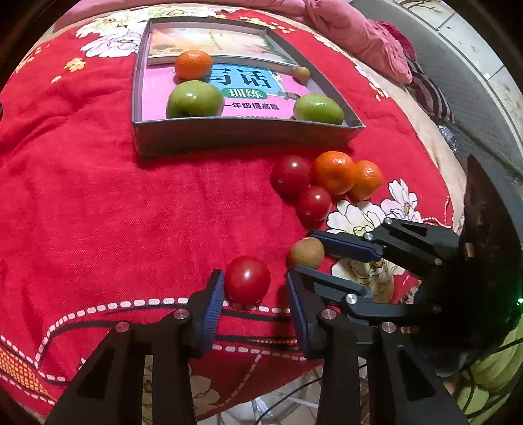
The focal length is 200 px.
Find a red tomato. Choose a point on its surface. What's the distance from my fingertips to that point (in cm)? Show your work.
Where the fingertips would meet: at (257, 276), depth: about 13.1 cm
Red tomato: at (247, 279), depth: about 11.1 cm
Forward = object depth - fingertip depth = 11.1 - 13.1 = -2.0 cm
Right of the fingertips: about -0.6 cm
Down from the fingertips: about -0.3 cm
Distance = sqrt(forward^2 + right^2 + down^2) = sqrt((-2.0)^2 + (-0.6)^2 + (-0.3)^2) = 2.1 cm
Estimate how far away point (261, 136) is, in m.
0.152
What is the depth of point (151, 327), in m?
0.071
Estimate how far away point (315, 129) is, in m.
0.161
